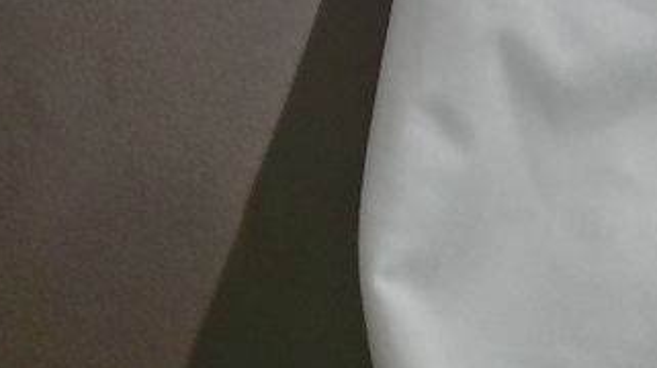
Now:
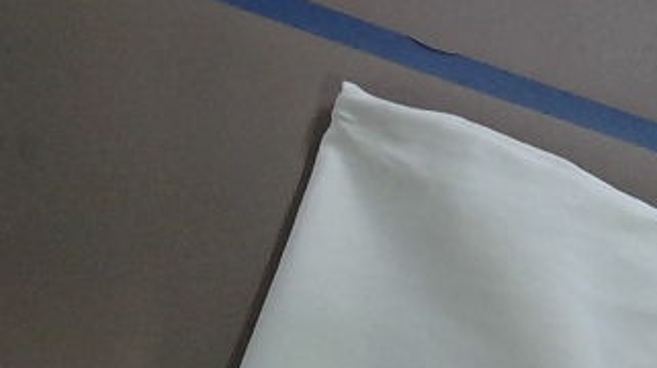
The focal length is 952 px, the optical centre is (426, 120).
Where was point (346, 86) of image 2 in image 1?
out of view
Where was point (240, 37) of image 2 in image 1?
out of view
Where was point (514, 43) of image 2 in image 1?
out of view
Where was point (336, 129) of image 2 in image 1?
out of view
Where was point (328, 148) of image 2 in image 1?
out of view
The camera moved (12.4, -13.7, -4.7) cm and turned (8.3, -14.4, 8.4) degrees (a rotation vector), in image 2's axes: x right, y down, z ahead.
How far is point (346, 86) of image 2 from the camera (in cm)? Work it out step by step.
In image 1: out of view, so can't triangulate
Estimated depth ≈ 28.9 cm
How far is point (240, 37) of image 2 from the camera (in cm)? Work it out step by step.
In image 1: out of view, so can't triangulate
Estimated depth ≈ 29.0 cm
